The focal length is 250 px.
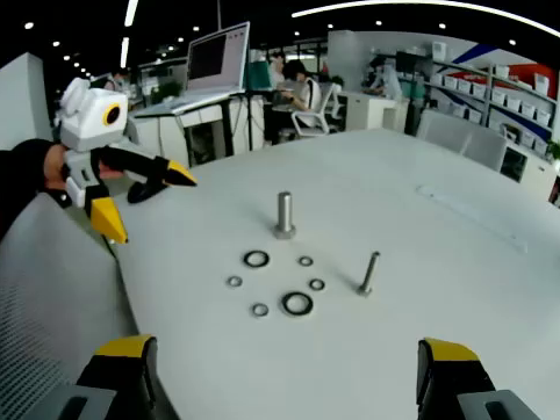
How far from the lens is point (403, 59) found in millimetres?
2912

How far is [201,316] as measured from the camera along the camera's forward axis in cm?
23.8

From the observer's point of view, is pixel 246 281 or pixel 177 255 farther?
pixel 177 255

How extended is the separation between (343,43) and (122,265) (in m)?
5.233

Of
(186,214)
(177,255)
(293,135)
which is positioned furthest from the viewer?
(293,135)

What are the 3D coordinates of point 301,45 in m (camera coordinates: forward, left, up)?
(4.477, -0.466, 3.586)

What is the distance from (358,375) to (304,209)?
11.47 inches

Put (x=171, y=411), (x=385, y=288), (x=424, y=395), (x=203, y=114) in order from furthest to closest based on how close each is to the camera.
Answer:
(x=203, y=114) → (x=385, y=288) → (x=171, y=411) → (x=424, y=395)

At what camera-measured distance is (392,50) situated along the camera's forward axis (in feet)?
11.284

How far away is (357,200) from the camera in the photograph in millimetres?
457

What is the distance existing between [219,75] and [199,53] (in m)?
0.197

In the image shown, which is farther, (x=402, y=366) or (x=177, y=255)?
(x=177, y=255)

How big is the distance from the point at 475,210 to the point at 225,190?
0.564 meters

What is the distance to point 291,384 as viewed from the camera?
17.4 cm

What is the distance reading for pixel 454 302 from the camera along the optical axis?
23.7 cm

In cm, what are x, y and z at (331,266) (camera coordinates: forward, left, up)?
(30.5, -6.6, -7.1)

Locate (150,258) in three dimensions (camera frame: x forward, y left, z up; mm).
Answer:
(318, 188, -66)

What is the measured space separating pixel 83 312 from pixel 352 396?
337 millimetres

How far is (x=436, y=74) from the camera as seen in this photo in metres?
3.323

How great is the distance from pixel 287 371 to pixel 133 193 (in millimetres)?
457

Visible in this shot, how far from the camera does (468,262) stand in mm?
297

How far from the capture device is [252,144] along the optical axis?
7.872ft

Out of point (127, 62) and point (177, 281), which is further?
point (127, 62)
